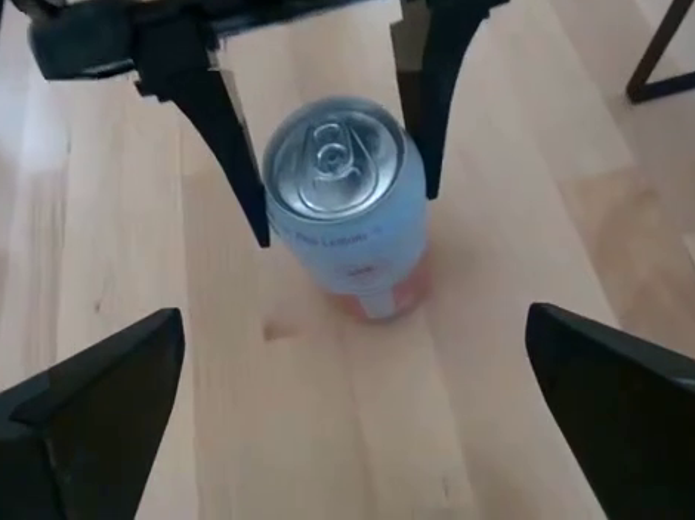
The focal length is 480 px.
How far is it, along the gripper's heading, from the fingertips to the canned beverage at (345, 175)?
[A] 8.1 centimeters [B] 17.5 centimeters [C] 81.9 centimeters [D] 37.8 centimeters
[A]
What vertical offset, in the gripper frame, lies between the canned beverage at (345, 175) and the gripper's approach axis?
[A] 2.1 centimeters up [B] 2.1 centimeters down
[A]
